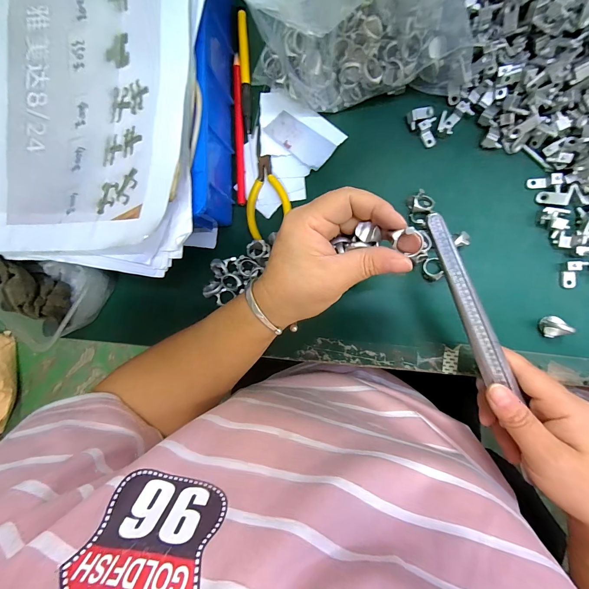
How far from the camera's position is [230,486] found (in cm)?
16.4

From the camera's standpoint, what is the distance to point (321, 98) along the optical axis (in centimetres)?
29.3

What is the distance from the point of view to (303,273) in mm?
195

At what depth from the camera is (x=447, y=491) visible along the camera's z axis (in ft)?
0.627

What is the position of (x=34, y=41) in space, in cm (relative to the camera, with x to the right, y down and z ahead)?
(-22.4, -21.8, 25.3)

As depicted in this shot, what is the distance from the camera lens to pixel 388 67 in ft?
0.868

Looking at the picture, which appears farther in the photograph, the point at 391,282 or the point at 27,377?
the point at 27,377

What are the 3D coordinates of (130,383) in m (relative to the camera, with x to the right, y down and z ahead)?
(-0.133, 0.072, 0.239)

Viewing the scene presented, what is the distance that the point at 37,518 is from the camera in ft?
0.424

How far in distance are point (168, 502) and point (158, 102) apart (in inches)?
10.80

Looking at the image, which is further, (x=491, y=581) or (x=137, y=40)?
(x=137, y=40)

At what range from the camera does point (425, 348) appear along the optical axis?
0.293 m

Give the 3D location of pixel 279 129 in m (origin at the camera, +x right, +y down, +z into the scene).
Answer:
(-0.016, -0.176, 0.313)

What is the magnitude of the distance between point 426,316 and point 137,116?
1.022 feet

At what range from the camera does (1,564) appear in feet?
0.362

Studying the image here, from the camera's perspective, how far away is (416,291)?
29.4cm

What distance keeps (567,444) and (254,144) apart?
37.2 centimetres

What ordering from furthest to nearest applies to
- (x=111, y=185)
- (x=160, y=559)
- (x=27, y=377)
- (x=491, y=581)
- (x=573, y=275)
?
1. (x=27, y=377)
2. (x=573, y=275)
3. (x=111, y=185)
4. (x=491, y=581)
5. (x=160, y=559)

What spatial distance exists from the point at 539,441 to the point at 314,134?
32.3 cm

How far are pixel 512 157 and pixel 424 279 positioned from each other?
139mm

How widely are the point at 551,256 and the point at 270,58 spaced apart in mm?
334

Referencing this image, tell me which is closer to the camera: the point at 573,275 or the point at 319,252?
the point at 319,252

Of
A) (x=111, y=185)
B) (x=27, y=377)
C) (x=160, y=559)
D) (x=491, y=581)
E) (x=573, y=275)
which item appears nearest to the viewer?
(x=160, y=559)
